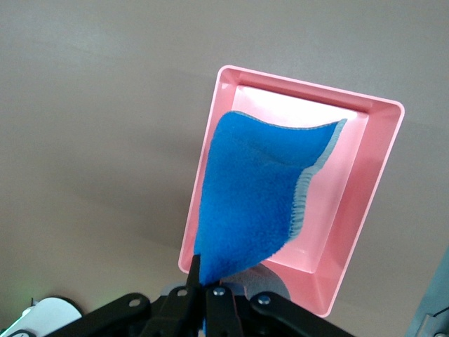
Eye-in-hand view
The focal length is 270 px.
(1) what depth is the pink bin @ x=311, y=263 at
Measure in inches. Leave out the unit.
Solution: 19.5
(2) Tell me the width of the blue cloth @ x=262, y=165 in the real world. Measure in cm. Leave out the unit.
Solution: 5.6
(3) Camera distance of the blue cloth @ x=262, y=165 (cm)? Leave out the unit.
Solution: 14.3
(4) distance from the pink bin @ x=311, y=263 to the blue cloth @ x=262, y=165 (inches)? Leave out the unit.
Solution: 16.4
